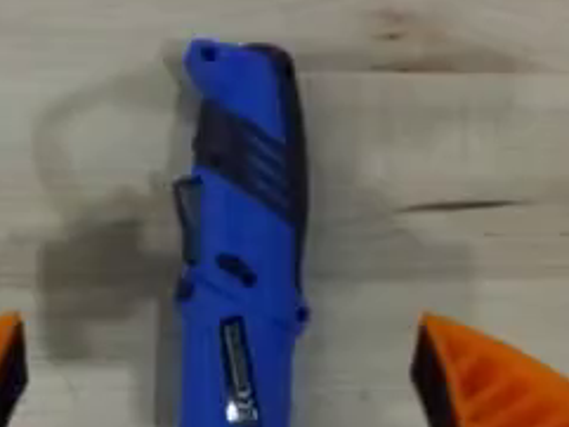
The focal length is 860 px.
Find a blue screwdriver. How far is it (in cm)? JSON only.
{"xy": [242, 192], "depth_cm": 33.3}
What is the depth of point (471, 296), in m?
0.385
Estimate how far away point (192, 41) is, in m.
0.333
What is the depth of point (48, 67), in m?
0.355
